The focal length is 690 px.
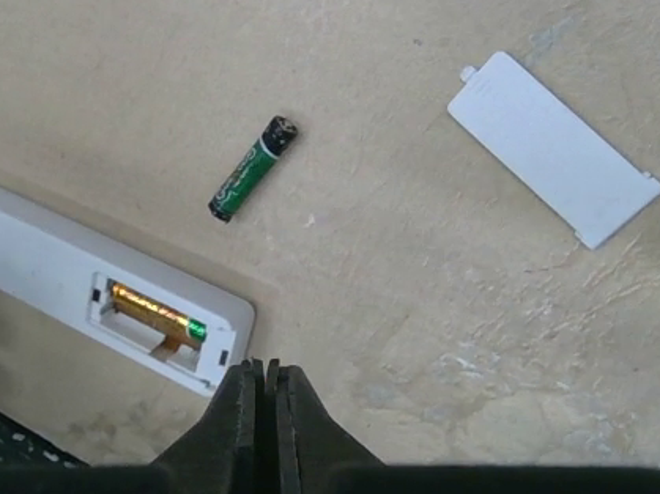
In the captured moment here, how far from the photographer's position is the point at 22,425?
1.068ft

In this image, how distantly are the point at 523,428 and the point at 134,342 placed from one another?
0.143 m

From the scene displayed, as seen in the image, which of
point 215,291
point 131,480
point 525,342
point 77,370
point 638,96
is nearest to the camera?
point 131,480

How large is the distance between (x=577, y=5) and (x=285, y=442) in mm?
159

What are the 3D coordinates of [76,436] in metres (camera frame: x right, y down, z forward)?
(-0.120, 0.089, 0.313)

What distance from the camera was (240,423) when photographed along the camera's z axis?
98 millimetres

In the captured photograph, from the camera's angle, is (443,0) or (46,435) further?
(46,435)

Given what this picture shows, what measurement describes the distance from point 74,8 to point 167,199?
80 millimetres

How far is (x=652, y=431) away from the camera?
221 millimetres

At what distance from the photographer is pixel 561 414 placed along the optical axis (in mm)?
229

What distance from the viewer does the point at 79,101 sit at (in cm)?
26.1

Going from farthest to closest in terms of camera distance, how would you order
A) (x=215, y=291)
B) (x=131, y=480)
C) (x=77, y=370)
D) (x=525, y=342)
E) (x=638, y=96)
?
(x=77, y=370), (x=215, y=291), (x=525, y=342), (x=638, y=96), (x=131, y=480)

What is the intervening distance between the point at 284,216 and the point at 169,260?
5.5 centimetres

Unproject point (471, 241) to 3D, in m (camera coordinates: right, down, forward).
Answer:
(0.045, -0.002, 0.224)

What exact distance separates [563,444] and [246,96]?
0.158 m

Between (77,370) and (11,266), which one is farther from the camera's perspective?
(77,370)

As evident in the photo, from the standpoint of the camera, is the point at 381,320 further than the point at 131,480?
Yes

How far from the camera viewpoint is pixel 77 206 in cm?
27.6

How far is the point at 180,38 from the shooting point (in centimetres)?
23.9

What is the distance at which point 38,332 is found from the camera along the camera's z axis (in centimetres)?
30.3

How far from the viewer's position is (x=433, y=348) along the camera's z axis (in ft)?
0.783

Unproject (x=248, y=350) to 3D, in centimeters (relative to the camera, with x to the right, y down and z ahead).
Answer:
(-3.2, 4.0, 26.5)

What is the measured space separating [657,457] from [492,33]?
141mm
